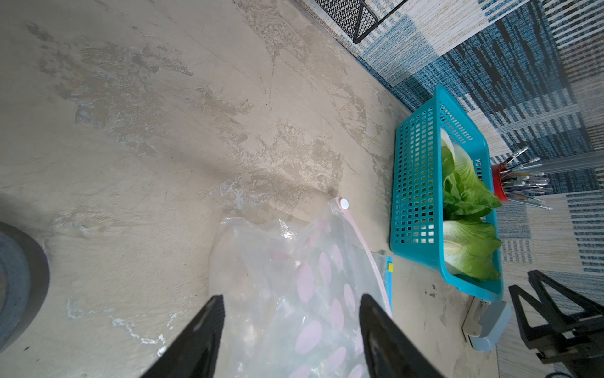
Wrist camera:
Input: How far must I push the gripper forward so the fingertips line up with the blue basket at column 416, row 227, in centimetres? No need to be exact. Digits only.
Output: 23
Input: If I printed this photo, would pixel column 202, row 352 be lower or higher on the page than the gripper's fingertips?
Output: lower
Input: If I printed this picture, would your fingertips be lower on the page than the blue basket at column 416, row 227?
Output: yes
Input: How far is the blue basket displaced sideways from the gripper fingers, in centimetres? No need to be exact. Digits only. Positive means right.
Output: 22
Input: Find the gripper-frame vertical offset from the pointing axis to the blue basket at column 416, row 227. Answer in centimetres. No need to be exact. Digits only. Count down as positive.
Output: 14
